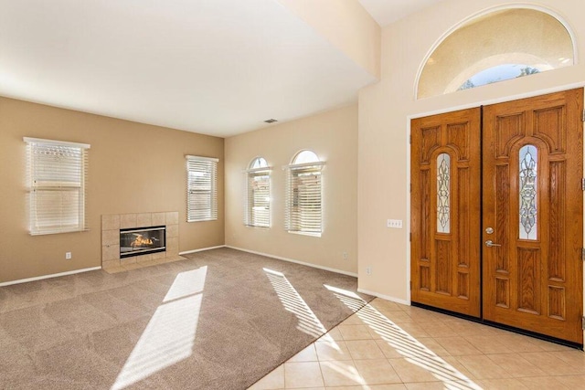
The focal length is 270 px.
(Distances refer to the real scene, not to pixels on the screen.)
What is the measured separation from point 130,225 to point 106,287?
1.71m

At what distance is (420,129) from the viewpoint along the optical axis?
336 centimetres

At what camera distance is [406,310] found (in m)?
3.34

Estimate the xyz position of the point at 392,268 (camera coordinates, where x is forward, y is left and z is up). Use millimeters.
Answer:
(3613, -1359, -993)

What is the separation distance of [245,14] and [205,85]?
1.70m

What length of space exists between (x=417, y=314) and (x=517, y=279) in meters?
1.10

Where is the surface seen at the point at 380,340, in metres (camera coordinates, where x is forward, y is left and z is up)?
(2.64, -0.87, -1.44)

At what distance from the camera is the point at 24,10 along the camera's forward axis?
2.27 meters

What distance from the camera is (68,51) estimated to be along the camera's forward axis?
289 centimetres

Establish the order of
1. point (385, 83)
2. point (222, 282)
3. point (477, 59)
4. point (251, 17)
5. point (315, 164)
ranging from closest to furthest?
point (251, 17)
point (477, 59)
point (385, 83)
point (222, 282)
point (315, 164)

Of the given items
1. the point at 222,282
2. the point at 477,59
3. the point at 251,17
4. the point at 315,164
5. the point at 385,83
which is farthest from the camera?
the point at 315,164

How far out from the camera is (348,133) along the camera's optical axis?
480 centimetres

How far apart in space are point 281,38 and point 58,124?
179 inches

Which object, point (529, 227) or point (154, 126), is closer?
point (529, 227)

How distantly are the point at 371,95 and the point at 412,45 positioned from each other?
2.48ft

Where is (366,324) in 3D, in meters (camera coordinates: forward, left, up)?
(2.95, -0.83, -1.44)

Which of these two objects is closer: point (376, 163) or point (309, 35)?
point (309, 35)

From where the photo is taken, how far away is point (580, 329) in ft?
8.05

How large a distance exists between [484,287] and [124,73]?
5016 mm

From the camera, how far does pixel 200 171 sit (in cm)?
681

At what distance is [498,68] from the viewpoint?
9.47 feet

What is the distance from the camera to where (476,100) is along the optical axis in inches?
117

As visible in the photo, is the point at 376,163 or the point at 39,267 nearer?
the point at 376,163
